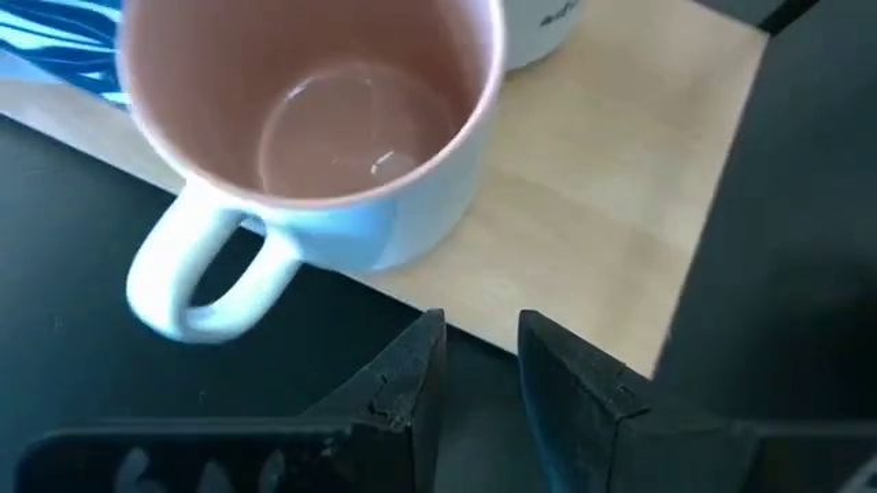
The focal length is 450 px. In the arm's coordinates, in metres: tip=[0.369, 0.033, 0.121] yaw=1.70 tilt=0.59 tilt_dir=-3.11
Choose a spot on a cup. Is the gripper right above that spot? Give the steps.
Cup: at (552, 25)
Where the gripper would land: (447, 343)
Gap right in the image ≈ 0.040 m
Gap up in the image ≈ 0.129 m
Image right, in the arm's axes = (cos(yaw), sin(yaw)) = (cos(1.70), sin(1.70)) = (-0.129, 0.992)
Image up, in the arm's axes = (-sin(yaw), cos(yaw)) = (-0.992, -0.129)
Move = gap right * image right + gap up * image up = 0.040 * (-0.129, 0.992) + 0.129 * (-0.992, -0.129) = (-0.133, 0.023) m
Goal = tip + move = (0.369, 0.033) + (-0.133, 0.023) = (0.236, 0.056) m
Length of the move = sqrt((-0.133)^2 + 0.023^2) = 0.135 m
Lined up (within 0.02 m)? 0.135 >= 0.02, so no
